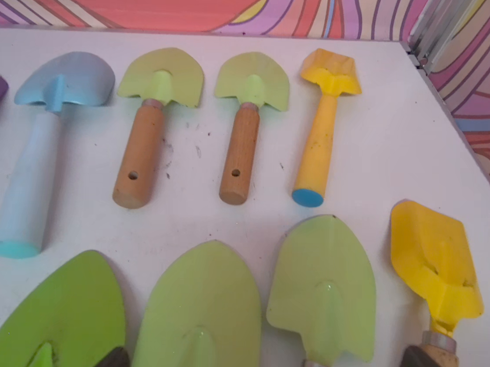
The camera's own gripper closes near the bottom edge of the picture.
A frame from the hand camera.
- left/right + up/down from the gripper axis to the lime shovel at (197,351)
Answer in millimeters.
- 39mm to the left and 63mm down.
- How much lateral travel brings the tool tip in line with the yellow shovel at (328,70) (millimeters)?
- 63mm to the right.
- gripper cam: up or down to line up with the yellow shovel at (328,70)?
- Up.
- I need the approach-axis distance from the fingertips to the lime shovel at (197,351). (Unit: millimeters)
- Approx. 52mm.
